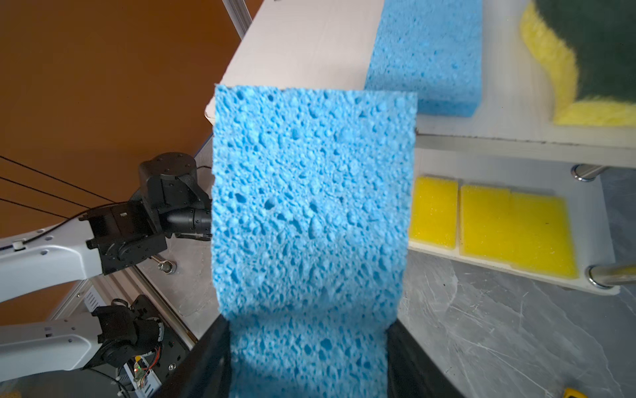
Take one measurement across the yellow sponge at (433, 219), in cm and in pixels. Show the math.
Physical size ~ 11.1 cm
Opposite edges: (431, 243), (438, 178)
Size in the image = sqrt((438 - 431)**2 + (243 - 178)**2) = 65 px
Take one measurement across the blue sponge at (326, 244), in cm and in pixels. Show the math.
Physical size ~ 7.2 cm
Opposite edges: (213, 240), (407, 248)
Size in the image = sqrt((407 - 213)**2 + (248 - 240)**2) = 194 px
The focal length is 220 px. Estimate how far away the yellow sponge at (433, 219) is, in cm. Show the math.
Depth = focal length * physical size / size in the image = 220 * 11.1 / 65 = 37.6 cm
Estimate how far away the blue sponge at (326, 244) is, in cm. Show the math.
Depth = focal length * physical size / size in the image = 220 * 7.2 / 194 = 8.2 cm
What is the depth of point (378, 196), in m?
0.083
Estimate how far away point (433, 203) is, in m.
0.390
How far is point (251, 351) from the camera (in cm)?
8.7
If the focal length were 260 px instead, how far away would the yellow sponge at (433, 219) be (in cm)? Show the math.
Depth = focal length * physical size / size in the image = 260 * 11.1 / 65 = 44.4 cm
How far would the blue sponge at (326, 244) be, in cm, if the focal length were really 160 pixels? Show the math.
Depth = focal length * physical size / size in the image = 160 * 7.2 / 194 = 5.9 cm
